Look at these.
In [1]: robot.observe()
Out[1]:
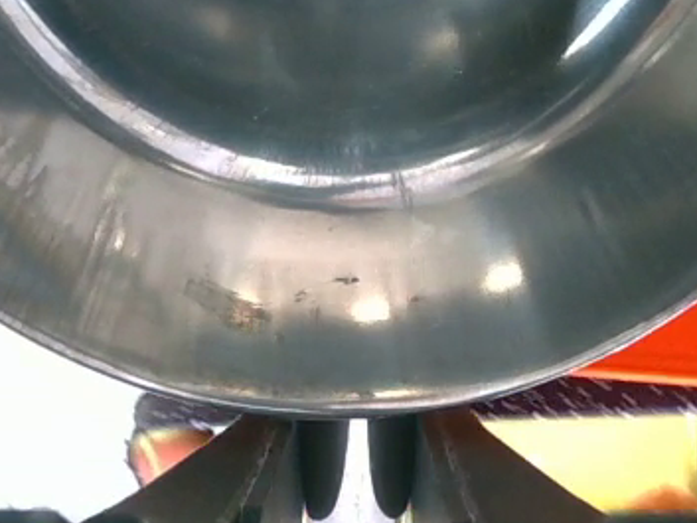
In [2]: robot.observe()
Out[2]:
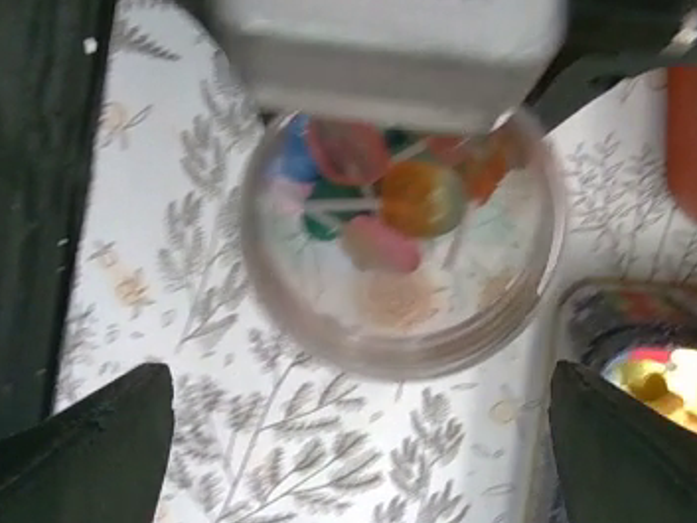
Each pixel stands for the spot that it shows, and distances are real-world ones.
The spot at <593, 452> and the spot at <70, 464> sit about 3 inches from each other.
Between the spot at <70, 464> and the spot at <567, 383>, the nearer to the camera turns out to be the spot at <70, 464>.
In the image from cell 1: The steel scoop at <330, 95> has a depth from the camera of 4 inches.
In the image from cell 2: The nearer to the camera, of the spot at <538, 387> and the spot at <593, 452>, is the spot at <593, 452>.
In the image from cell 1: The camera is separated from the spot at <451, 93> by 4 inches.
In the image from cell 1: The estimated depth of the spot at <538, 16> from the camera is 4 inches.
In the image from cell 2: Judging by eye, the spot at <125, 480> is 5 inches from the camera.
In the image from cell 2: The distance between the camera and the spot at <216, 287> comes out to 11 inches.
